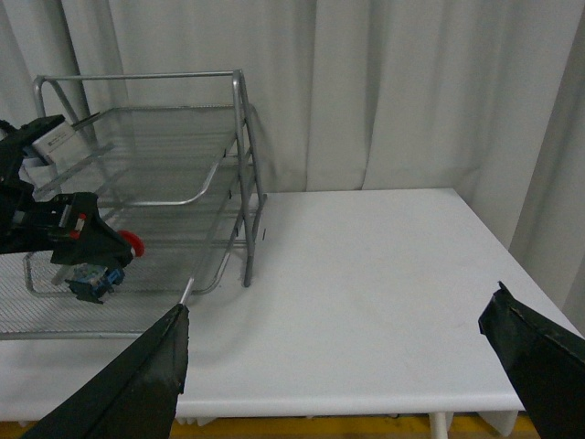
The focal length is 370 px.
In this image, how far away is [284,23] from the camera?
22.81 inches

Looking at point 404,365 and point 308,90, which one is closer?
point 404,365

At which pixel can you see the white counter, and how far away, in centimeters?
(384, 265), 53.9 centimeters

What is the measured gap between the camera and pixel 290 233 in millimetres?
613

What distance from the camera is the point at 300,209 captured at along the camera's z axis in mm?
680

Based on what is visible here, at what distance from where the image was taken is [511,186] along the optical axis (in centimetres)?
65.8

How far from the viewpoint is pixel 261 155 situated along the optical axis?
0.703 metres

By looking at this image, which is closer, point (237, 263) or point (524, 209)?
point (237, 263)

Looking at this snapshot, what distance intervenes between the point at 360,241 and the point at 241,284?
20.7 centimetres

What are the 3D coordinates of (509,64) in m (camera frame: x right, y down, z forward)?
(0.362, -0.267, 0.602)

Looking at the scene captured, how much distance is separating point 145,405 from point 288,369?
338mm

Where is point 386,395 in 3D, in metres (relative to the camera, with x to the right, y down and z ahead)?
(0.093, 0.172, 0.362)

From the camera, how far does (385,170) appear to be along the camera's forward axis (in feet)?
2.340

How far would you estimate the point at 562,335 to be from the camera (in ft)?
0.256

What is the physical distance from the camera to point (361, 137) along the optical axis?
67.9cm

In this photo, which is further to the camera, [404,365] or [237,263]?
[237,263]

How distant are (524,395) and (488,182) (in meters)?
0.699

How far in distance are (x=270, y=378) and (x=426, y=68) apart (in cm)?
54.4
